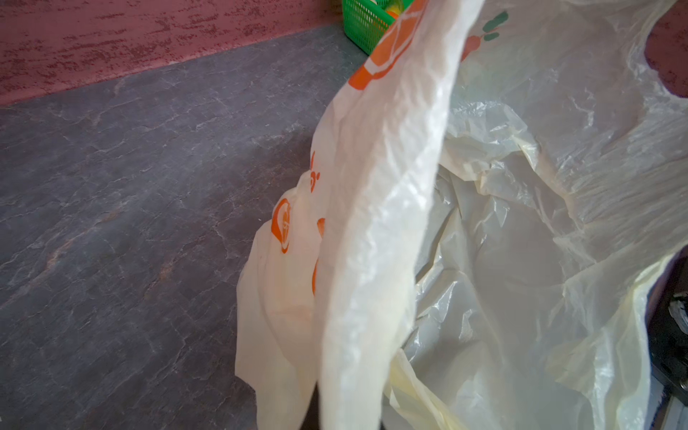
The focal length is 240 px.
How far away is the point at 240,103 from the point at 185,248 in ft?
0.795

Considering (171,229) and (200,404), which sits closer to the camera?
(200,404)

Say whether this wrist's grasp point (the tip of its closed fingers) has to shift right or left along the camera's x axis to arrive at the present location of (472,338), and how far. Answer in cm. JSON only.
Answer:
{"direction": "right", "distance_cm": 12.9}

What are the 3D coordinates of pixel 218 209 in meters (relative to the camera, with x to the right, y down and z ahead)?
(-0.154, -0.004, 0.302)

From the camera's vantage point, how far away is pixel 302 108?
0.411 meters

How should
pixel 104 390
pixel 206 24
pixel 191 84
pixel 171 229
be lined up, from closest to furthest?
pixel 104 390
pixel 171 229
pixel 191 84
pixel 206 24

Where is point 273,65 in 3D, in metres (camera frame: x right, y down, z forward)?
(-0.129, -0.265, 0.463)

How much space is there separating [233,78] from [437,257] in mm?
434

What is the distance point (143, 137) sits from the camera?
34.4cm

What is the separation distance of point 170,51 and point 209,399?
0.525 metres

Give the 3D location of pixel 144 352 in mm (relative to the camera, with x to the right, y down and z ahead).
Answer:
(-181, 120, 223)

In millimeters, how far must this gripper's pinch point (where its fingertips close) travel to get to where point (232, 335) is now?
188

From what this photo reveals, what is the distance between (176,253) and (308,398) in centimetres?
22.8

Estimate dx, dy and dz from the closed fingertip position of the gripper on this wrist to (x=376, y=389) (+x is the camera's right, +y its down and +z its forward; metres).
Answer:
(0.010, -0.008, -0.031)

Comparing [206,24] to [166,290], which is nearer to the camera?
[166,290]

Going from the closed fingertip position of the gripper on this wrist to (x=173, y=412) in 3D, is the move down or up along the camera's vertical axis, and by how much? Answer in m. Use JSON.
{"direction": "down", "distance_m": 0.107}

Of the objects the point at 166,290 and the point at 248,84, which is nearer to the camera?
the point at 166,290

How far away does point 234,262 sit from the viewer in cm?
27.2

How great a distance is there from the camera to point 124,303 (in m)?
0.240

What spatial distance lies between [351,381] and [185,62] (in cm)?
55.5

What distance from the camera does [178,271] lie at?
26.0 centimetres

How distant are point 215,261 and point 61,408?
0.152m

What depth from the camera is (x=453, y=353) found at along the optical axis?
0.756 ft

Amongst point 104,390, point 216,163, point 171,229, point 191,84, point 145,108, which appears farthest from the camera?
point 191,84

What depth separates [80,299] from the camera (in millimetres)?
238

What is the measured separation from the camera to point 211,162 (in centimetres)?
33.5

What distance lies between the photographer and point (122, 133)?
0.343 metres
